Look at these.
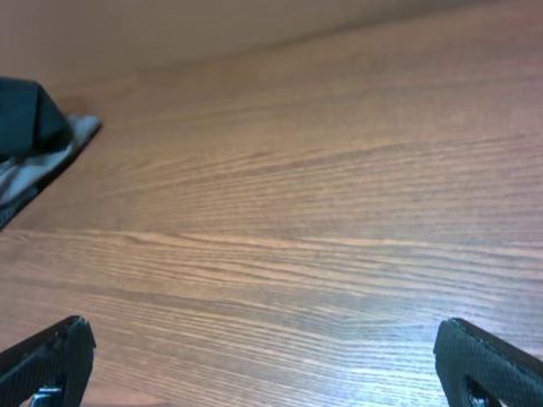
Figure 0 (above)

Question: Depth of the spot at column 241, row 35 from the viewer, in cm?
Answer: 60.6 cm

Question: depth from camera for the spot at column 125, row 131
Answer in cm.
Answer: 59.7 cm

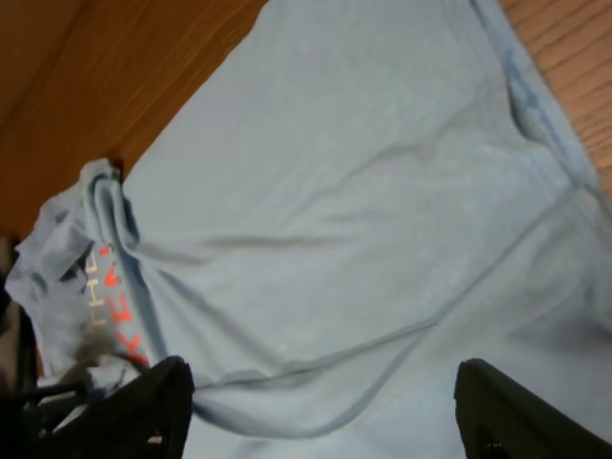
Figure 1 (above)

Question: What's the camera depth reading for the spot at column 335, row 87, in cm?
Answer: 28.1 cm

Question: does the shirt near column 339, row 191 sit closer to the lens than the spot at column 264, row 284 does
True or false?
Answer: True

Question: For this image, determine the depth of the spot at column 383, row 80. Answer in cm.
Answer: 26.1 cm

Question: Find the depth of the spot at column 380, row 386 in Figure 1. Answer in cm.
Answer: 27.6 cm

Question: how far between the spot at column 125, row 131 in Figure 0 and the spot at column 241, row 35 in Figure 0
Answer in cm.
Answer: 25.0 cm

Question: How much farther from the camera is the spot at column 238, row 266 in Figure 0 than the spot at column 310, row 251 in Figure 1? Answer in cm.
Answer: 5.8 cm

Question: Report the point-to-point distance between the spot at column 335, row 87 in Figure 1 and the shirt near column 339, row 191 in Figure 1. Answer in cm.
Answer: 7.1 cm

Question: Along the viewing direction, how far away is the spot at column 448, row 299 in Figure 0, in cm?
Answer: 28.0 cm

